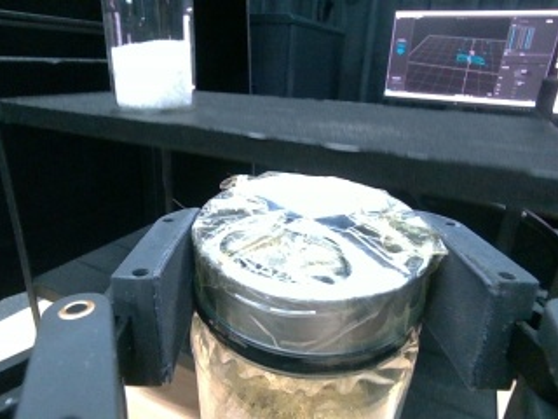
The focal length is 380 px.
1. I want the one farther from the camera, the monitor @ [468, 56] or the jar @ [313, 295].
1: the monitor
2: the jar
1
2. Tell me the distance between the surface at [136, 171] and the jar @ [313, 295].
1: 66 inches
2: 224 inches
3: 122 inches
1
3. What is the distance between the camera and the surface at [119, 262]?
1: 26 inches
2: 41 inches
1
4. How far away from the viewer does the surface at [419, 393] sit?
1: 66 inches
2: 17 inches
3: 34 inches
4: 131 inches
2
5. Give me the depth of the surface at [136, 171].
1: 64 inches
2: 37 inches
1
